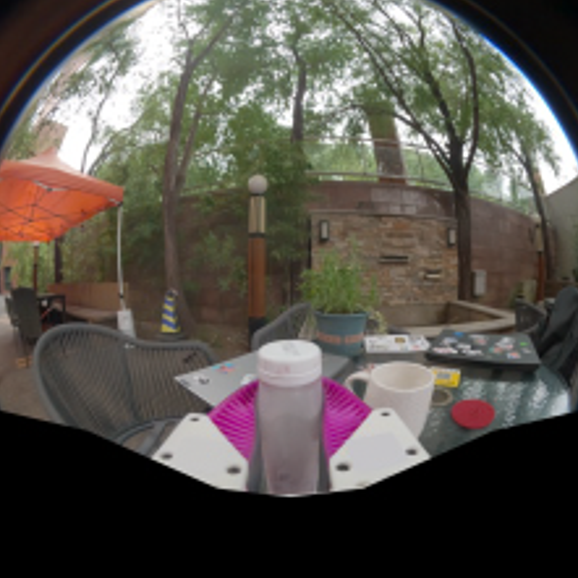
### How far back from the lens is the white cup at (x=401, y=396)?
20.8 cm.

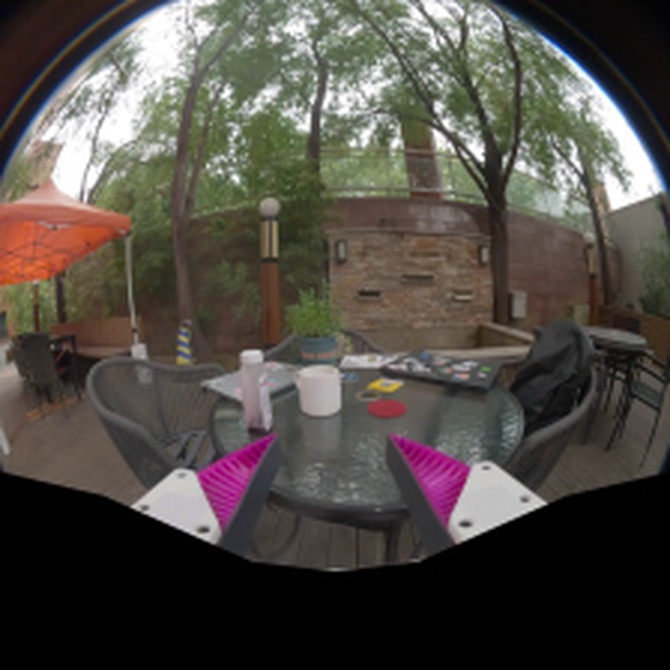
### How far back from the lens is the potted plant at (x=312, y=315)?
89.4 cm.

